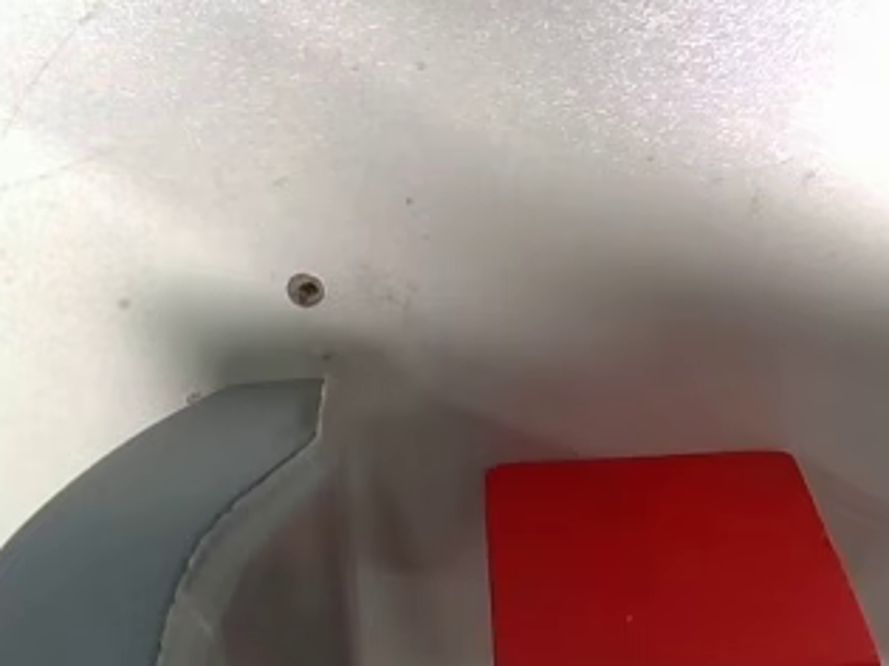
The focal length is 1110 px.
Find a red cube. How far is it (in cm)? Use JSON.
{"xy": [681, 647], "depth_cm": 11.5}
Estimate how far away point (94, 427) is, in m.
0.15
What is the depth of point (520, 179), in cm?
12.6
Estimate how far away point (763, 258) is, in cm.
12.9
